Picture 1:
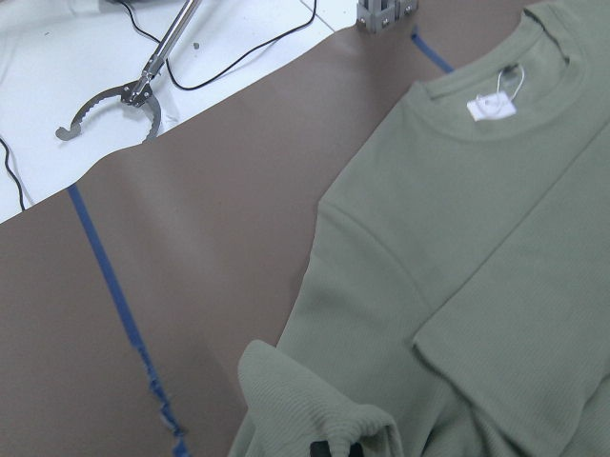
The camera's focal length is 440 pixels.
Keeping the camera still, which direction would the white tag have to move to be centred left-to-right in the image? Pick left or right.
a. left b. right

a.

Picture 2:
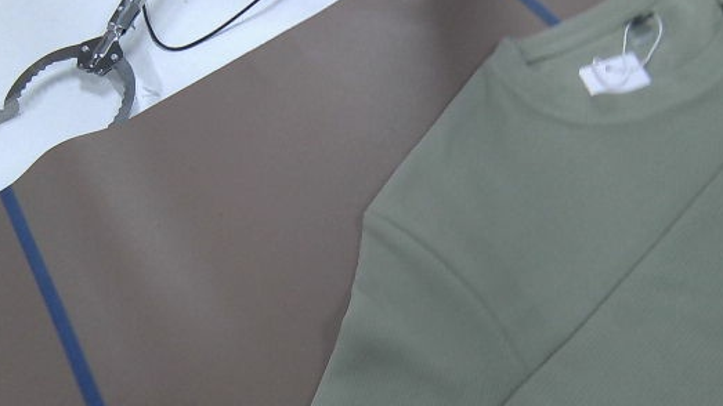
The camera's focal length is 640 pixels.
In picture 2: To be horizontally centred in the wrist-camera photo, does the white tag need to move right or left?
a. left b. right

a.

